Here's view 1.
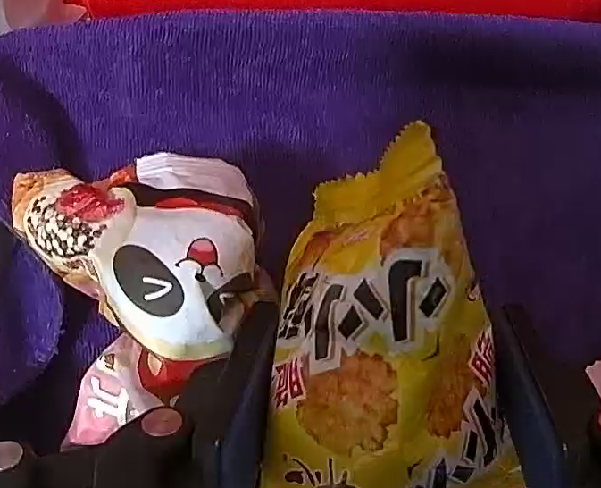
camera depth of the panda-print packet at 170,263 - 10 cm
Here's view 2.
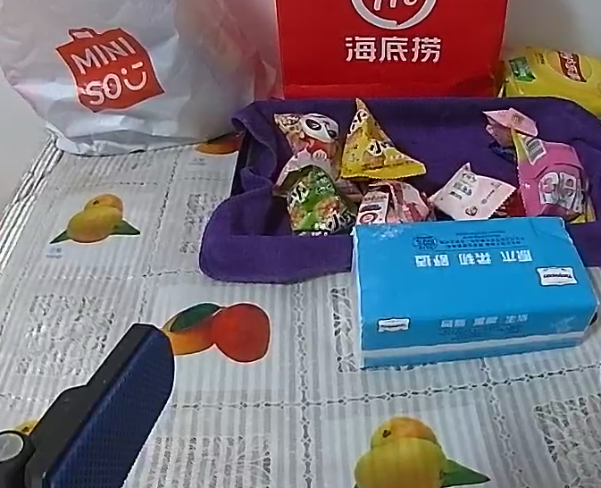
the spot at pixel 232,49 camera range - 53 cm
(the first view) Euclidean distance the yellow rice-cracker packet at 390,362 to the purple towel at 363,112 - 11 cm
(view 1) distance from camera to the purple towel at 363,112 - 18 cm
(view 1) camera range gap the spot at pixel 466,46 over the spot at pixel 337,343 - 8 cm
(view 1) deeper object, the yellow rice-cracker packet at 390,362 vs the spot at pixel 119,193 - the spot at pixel 119,193
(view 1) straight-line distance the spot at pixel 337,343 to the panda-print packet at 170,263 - 4 cm
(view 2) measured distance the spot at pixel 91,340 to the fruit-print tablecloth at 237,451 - 14 cm
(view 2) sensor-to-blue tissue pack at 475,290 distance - 33 cm
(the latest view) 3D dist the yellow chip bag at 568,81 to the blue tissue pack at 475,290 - 37 cm
